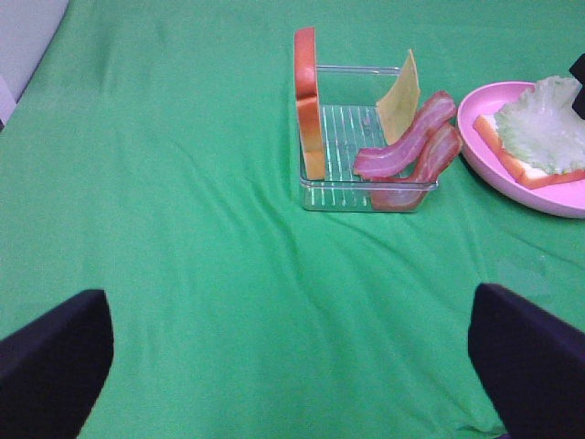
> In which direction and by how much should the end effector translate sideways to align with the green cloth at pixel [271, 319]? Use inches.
Close to 0.5 inches to the left.
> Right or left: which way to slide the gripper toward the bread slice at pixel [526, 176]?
My answer: right.
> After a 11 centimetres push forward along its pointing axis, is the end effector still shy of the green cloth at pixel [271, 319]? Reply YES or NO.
YES.
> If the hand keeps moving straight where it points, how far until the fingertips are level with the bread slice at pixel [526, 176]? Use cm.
The bread slice at pixel [526, 176]: 35.4 centimetres.
